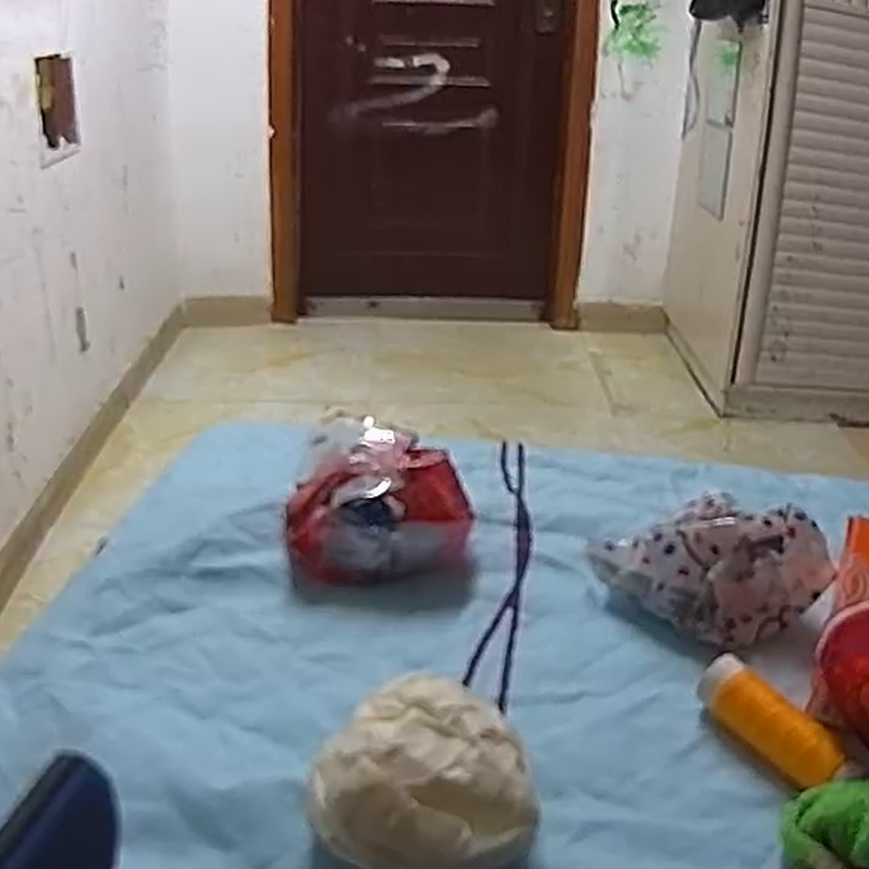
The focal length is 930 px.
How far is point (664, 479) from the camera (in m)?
0.382
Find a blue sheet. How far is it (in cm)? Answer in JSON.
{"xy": [181, 655], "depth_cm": 27.0}
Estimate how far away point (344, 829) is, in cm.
18.7
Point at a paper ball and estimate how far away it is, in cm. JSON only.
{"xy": [423, 798], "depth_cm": 18.7}
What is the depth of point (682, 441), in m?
2.152
